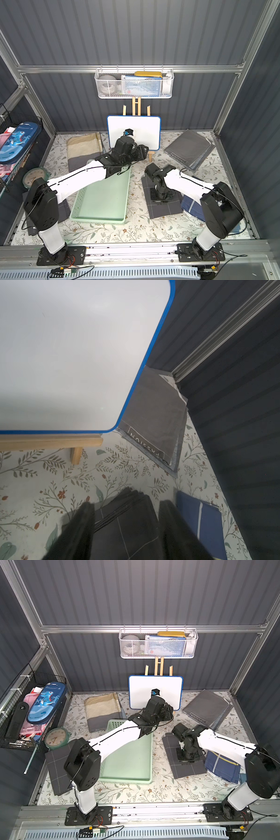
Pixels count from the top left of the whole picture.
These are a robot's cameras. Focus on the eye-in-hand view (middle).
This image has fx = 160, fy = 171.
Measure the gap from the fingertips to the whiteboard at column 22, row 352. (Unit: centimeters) 15.7 centimeters
